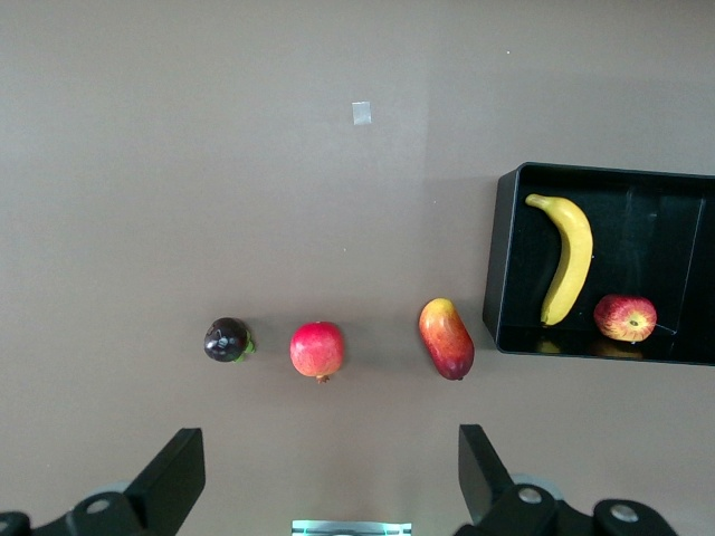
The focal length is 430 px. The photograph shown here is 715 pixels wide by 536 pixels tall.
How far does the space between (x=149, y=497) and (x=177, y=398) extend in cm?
61.9

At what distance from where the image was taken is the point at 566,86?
596mm

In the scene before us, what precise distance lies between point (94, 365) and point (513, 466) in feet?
2.229

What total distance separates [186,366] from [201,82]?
16.39 inches

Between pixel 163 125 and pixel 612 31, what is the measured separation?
0.630m

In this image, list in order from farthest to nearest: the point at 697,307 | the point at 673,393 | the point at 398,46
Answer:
1. the point at 673,393
2. the point at 697,307
3. the point at 398,46

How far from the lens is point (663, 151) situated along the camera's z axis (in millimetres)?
611

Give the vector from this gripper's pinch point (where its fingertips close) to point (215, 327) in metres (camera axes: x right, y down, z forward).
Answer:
(-0.195, 0.015, 0.444)

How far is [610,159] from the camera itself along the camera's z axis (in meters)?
0.613

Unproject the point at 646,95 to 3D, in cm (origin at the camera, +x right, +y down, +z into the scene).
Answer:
(39.8, -24.7, 59.8)

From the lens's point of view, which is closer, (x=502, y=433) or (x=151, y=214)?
(x=151, y=214)

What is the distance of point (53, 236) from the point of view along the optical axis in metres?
0.627

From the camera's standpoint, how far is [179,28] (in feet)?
1.902

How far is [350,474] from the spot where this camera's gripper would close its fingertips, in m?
0.593

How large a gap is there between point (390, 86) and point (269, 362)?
0.438m

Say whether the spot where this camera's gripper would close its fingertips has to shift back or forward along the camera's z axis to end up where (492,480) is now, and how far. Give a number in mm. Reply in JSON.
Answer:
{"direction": "back", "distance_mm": 50}

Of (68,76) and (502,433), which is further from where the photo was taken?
(502,433)

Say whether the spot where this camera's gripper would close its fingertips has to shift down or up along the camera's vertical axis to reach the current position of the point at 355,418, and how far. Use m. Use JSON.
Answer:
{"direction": "down", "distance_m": 0.166}

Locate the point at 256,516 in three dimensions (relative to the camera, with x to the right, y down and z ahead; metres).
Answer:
(-0.173, 0.403, 0.711)

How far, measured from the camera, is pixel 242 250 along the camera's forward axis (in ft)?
2.072

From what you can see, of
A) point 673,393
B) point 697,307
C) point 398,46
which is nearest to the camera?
point 398,46

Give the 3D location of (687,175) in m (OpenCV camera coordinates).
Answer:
(0.388, -0.115, 0.509)

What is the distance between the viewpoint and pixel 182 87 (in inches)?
23.34

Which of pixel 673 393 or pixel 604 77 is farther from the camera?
pixel 673 393

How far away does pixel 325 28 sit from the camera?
0.581m

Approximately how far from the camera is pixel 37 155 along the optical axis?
0.607m

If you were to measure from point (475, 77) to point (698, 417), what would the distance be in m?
0.632
